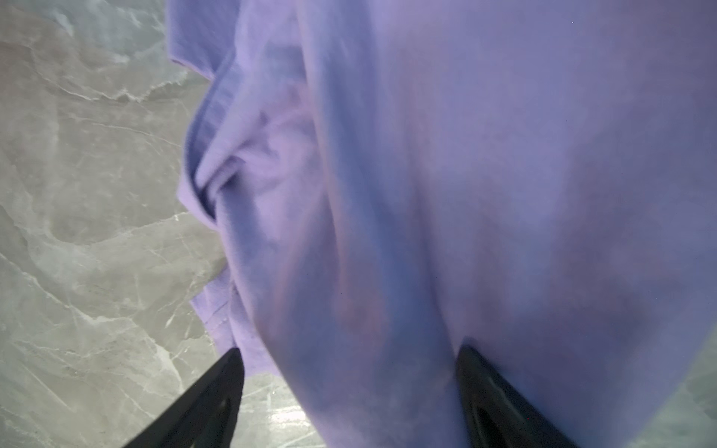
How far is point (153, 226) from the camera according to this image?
0.564 feet

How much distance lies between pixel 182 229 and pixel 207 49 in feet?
0.339

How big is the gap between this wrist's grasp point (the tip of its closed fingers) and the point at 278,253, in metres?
0.051

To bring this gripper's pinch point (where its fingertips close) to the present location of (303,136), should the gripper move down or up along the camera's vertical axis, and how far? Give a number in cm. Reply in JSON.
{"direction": "up", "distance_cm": 8.4}

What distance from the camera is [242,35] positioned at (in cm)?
13.0

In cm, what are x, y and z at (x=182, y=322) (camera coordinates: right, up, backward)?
(-11.4, -6.7, -17.1)

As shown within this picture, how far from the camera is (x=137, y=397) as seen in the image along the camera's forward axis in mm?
184

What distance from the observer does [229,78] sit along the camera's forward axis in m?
0.126

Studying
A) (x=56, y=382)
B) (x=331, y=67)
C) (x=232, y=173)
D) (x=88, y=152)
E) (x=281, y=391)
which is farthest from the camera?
(x=56, y=382)

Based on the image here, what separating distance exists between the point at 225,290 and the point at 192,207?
5.1 centimetres

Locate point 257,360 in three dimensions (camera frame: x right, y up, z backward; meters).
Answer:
(-0.049, -0.071, -0.132)

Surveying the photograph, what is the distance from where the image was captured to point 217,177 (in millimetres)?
117

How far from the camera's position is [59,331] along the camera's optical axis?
0.199m

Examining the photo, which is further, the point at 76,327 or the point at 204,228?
the point at 76,327

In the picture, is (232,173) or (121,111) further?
(121,111)

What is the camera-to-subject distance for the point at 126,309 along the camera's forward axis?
0.596ft

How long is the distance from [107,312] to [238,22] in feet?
0.686

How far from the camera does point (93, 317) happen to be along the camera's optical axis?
19.0 cm

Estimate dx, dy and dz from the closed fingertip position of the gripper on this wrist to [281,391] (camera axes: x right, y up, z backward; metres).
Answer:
(-0.042, -0.052, -0.063)

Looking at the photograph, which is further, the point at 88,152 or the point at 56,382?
the point at 56,382

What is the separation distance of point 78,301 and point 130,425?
0.096 meters

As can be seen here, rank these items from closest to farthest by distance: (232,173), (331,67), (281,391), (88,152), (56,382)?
(331,67), (232,173), (281,391), (88,152), (56,382)

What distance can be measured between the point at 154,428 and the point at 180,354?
0.137 meters

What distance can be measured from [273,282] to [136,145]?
14.7cm

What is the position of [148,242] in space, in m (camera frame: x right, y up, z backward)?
(-0.139, -0.017, -0.174)

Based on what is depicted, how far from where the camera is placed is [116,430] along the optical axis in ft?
0.626

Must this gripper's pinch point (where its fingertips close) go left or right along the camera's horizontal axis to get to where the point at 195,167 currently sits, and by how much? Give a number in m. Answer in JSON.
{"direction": "left", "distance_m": 0.069}
